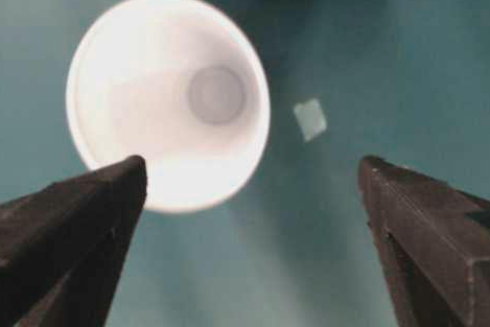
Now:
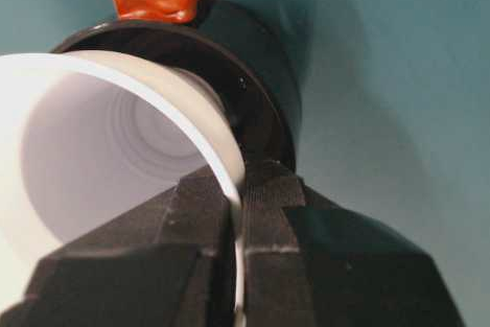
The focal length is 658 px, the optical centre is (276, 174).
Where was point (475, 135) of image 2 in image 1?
out of view
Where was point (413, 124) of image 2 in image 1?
out of view
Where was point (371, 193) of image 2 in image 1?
[345, 1]
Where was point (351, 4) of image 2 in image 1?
out of view
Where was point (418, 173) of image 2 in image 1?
out of view
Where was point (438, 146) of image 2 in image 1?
out of view
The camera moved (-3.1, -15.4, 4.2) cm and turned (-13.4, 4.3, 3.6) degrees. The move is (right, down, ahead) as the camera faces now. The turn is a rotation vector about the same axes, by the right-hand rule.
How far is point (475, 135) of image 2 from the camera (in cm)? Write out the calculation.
Match in image 1: out of view, so can't triangulate
Estimated depth: about 22.1 cm
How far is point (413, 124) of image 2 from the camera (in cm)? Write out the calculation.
Match in image 1: out of view, so can't triangulate
Estimated depth: about 22.1 cm
